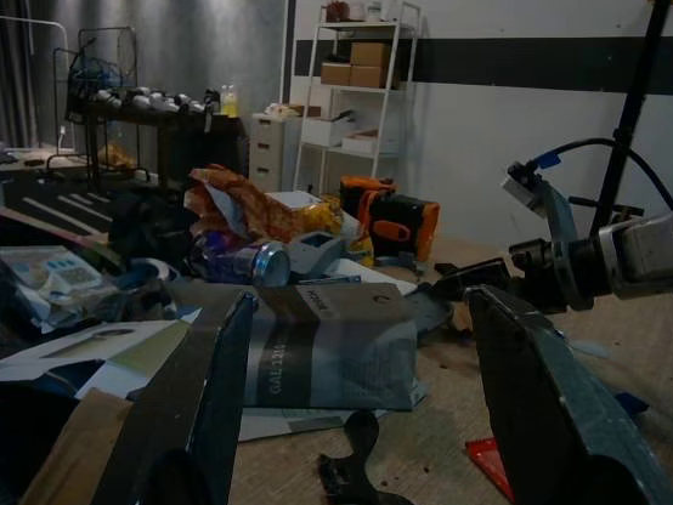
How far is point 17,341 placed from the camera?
0.296 m

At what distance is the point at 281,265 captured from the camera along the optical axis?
519 mm

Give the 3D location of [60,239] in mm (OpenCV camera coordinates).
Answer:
(-233, -11, 408)

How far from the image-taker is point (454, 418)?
0.353 m

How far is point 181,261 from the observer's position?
529 mm

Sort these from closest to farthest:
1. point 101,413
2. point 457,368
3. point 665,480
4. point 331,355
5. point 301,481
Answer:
point 665,480
point 101,413
point 301,481
point 331,355
point 457,368

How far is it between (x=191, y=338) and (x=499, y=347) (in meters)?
0.057

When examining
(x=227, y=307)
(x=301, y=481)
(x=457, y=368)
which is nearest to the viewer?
(x=227, y=307)

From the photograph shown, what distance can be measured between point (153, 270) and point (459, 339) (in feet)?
0.993

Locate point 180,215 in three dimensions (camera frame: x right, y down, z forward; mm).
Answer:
(-176, -42, 551)

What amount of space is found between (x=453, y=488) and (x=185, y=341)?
10.09 inches

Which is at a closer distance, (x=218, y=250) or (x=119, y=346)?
(x=119, y=346)

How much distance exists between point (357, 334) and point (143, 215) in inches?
11.37

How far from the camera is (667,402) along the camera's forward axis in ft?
1.320

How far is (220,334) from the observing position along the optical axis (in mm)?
86

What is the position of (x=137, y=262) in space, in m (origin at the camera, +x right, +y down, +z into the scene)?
(-0.197, 0.010, 0.484)

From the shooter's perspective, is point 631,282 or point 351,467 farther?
point 631,282

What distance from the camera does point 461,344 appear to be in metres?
0.463

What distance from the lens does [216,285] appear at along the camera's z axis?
1.414 feet

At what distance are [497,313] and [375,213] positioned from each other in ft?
1.936

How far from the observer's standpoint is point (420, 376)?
1.317 feet

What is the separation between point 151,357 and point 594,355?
15.59 inches

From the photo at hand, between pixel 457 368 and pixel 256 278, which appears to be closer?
pixel 457 368
